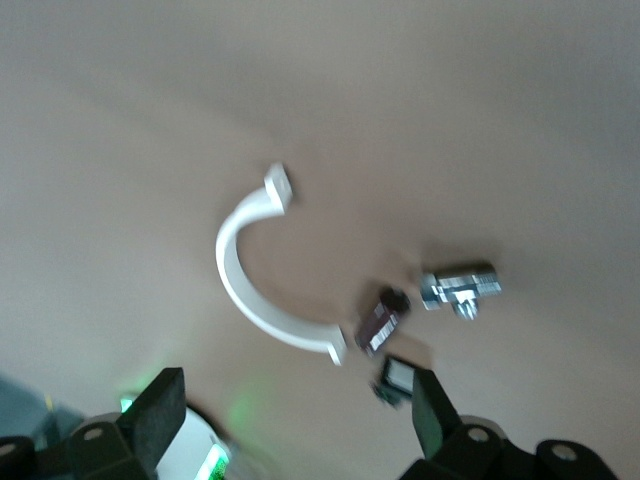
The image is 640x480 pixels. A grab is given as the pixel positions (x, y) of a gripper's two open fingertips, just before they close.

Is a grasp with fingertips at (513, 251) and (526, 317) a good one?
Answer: No

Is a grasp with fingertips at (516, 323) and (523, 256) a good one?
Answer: No

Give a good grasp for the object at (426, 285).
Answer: [[460, 324], [466, 249]]

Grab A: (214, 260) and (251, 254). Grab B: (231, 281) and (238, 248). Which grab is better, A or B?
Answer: A

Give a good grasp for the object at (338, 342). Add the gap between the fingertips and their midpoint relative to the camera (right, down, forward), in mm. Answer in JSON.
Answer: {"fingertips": [[214, 265], [256, 266]], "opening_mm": 47, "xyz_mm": [-84, 20, 370]}

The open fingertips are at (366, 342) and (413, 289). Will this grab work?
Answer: Yes

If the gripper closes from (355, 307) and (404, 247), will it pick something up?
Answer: No

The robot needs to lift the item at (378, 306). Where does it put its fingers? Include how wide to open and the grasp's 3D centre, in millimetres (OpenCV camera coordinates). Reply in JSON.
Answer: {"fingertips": [[360, 303], [405, 326]], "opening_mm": 46, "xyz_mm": [54, 64, 352]}

